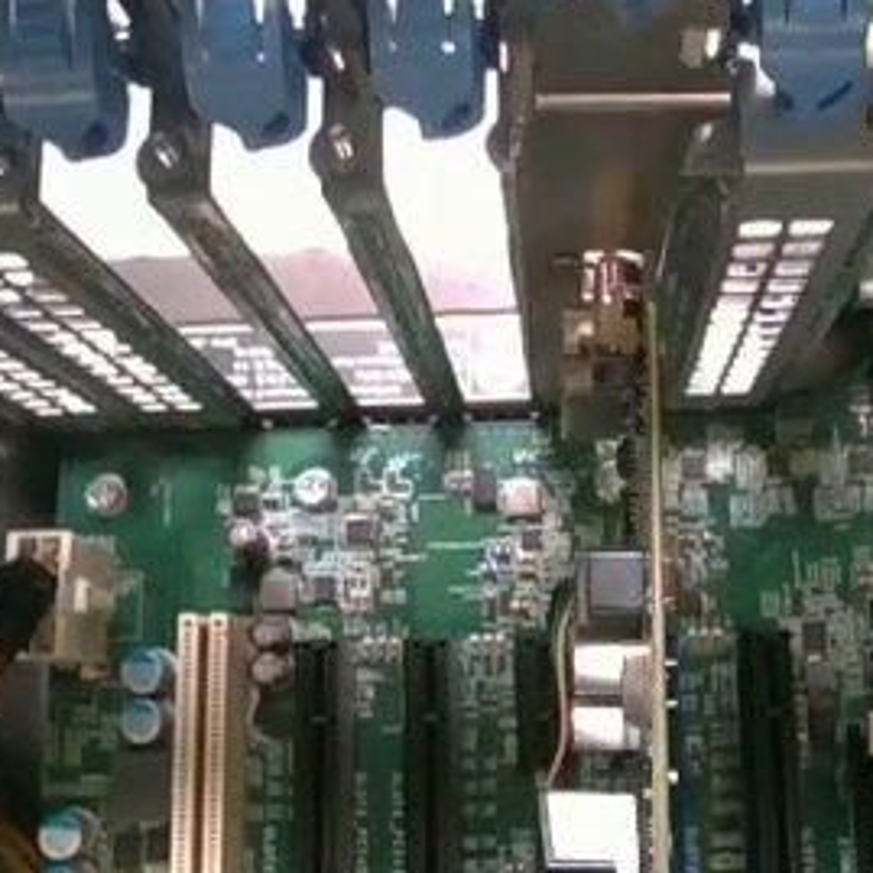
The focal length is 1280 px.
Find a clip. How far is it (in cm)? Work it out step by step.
Position in the image: (241, 43)
Edges: (183, 58), (295, 39)
Size in the image = sqrt((295 - 183)^2 + (58 - 39)^2) = 114 px
Actual size: about 1.2 cm
Distance = focal length * actual size / size in the image = 1280 * 1.2 / 114 = 13.5 cm
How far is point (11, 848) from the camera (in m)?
0.232
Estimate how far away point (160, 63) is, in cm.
14.4
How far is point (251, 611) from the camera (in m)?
0.244
